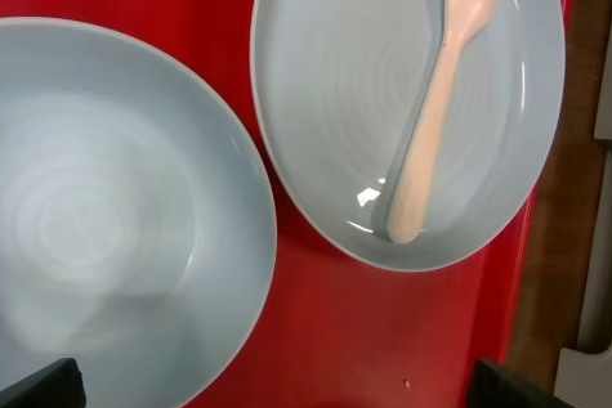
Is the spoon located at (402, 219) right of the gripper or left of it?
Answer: right
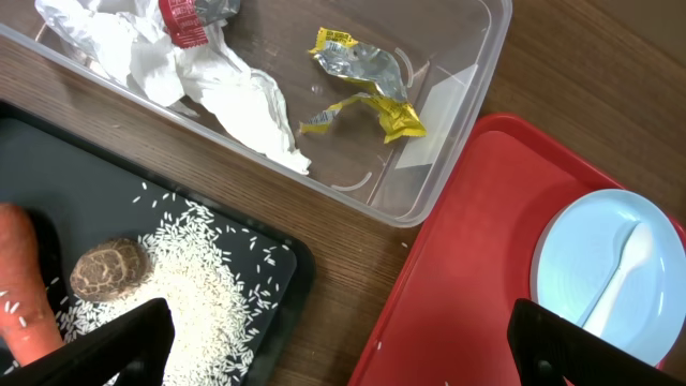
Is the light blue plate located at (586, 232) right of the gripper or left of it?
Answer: right
